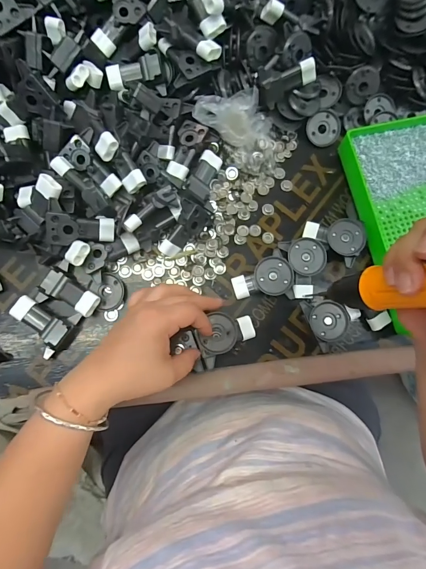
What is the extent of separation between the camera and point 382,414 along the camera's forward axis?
0.538 metres

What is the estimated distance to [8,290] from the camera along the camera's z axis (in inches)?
14.55

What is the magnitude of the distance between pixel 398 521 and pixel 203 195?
33.2cm

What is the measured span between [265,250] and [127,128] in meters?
0.203

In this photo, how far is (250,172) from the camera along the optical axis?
0.386 metres

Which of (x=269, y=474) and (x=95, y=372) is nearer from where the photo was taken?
(x=95, y=372)

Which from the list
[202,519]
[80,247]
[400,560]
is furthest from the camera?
[80,247]

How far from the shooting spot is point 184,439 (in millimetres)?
355

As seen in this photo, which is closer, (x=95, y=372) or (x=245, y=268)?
(x=95, y=372)

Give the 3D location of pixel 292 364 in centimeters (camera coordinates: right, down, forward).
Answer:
(9.0, 9.0, 36.1)

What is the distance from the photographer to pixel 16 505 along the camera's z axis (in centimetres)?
24.2

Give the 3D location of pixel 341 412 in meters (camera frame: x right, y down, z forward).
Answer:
(0.180, 0.179, 0.450)

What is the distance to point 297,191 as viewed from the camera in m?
0.397

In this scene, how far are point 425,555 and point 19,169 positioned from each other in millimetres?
482

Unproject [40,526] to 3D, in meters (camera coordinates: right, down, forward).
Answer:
(-0.139, 0.194, 0.258)

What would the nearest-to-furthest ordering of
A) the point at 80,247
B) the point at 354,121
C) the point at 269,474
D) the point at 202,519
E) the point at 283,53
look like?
1. the point at 202,519
2. the point at 269,474
3. the point at 80,247
4. the point at 283,53
5. the point at 354,121

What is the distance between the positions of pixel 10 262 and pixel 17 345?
0.316ft

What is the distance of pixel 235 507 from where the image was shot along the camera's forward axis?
252mm

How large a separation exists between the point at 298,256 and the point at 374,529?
0.243 m

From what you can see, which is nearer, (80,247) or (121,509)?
(80,247)

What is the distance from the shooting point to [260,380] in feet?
1.150

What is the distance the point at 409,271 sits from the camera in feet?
0.608

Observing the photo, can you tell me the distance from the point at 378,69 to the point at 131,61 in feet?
0.983
